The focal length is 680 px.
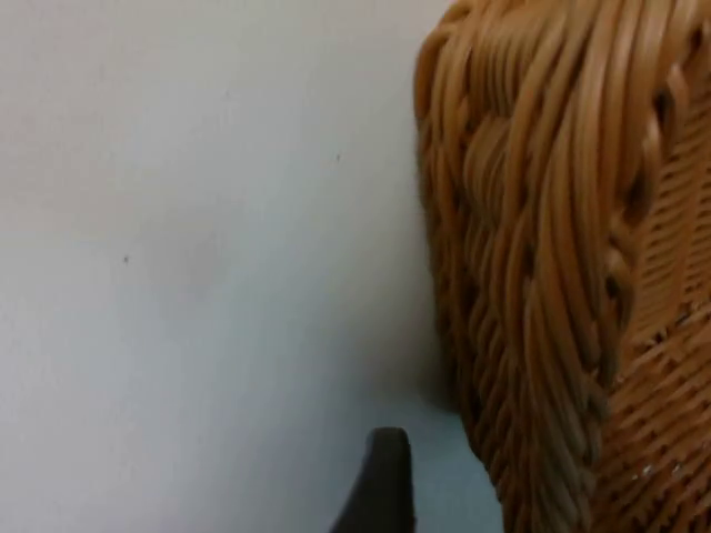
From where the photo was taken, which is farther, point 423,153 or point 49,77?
point 423,153

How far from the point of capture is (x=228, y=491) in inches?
5.95

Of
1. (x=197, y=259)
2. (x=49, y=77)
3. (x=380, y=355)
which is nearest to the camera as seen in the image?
(x=49, y=77)

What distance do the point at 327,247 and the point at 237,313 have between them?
2.3 cm

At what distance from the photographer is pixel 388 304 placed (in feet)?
0.512

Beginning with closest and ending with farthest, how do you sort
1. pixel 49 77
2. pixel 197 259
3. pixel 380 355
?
pixel 49 77, pixel 197 259, pixel 380 355

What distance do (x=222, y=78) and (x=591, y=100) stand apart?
0.059 m

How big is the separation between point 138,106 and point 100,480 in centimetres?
7.2

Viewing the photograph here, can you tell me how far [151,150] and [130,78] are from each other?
0.012 meters

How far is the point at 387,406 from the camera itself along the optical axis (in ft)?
0.558

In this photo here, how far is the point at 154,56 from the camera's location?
4.23 inches

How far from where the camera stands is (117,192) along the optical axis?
11.3 cm

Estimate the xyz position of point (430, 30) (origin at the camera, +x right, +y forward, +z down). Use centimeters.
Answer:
(1.4, 13.4, -4.9)

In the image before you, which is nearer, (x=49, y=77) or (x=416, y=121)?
(x=49, y=77)

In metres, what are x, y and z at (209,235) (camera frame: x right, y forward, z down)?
(-0.028, 0.126, -0.008)

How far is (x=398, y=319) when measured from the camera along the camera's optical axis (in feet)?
0.523

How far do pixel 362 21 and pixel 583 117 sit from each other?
4.9cm

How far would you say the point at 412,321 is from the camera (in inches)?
6.40

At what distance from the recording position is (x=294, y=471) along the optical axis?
16.0 cm

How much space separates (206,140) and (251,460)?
72 mm

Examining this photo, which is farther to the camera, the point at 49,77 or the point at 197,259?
the point at 197,259

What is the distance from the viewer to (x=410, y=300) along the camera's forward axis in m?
0.159

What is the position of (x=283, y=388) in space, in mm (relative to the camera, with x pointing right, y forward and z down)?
(-17, 148, 24)
